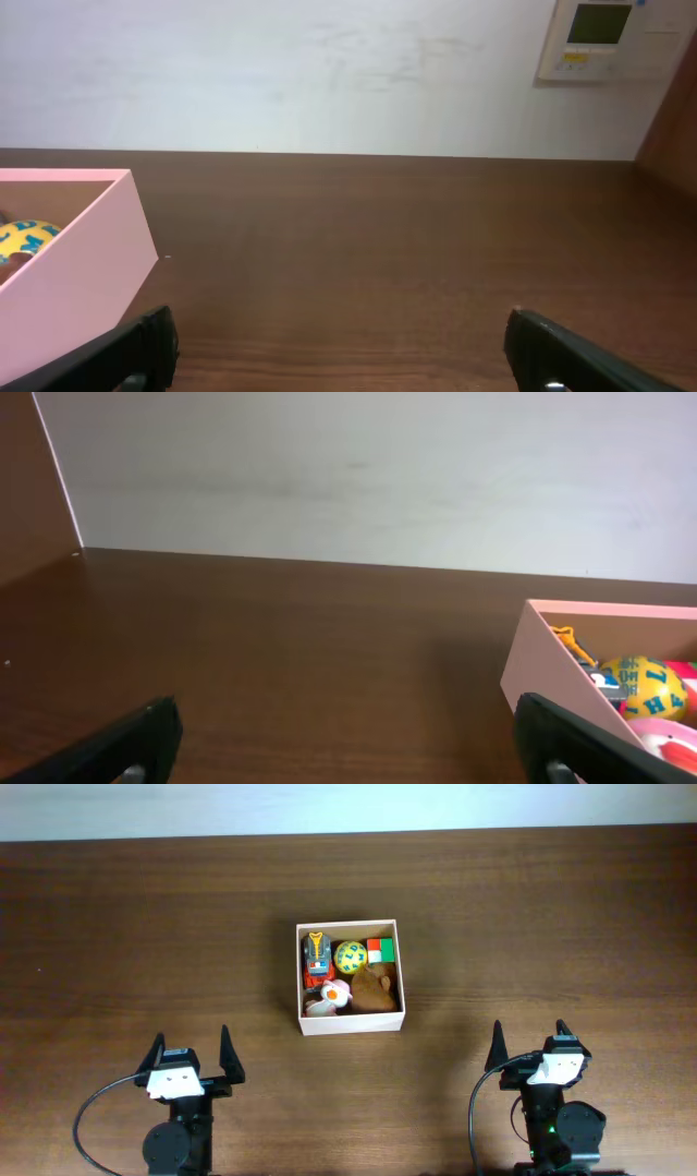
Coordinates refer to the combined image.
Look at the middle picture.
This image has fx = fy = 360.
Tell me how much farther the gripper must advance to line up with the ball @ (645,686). 0.153 m
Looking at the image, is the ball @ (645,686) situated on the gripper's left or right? right
